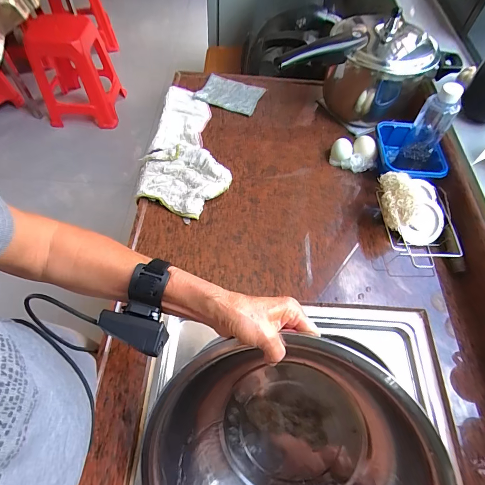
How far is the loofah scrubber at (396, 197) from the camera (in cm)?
55.2
